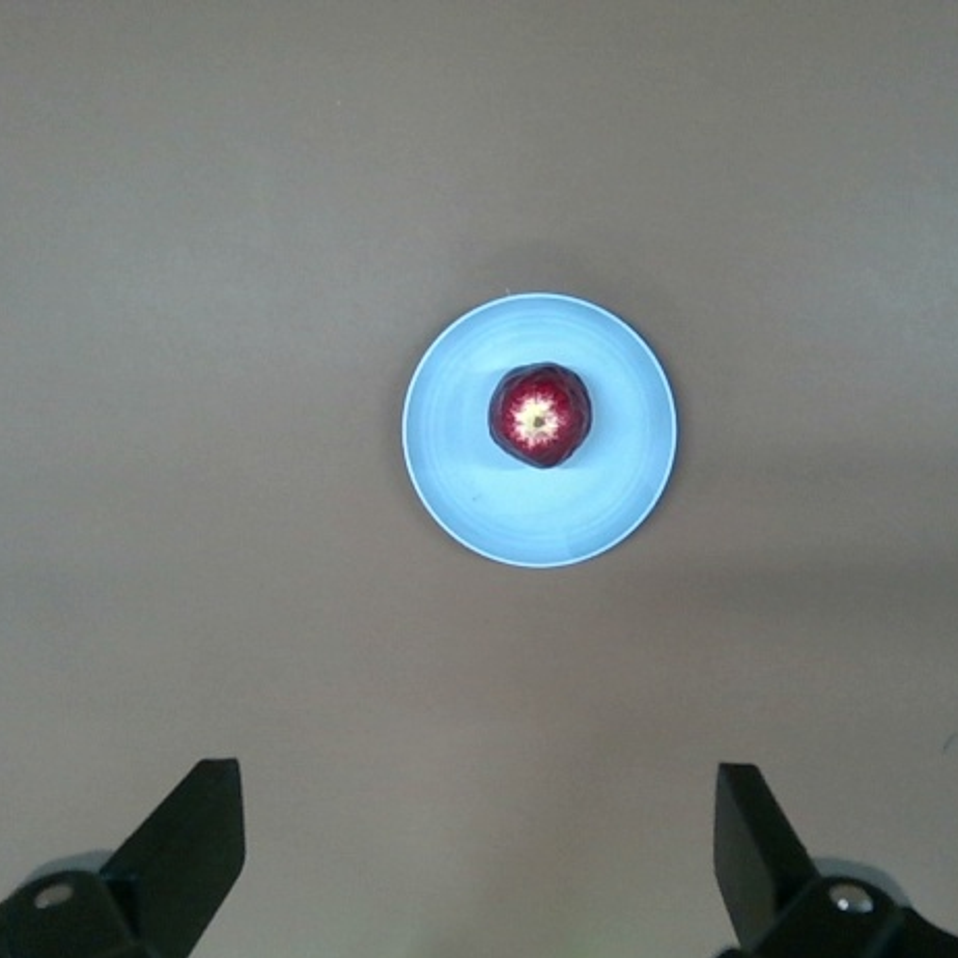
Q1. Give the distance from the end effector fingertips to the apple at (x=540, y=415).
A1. approx. 0.375 meters

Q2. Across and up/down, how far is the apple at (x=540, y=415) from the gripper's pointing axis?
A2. right: 0.017 meters and up: 0.089 meters

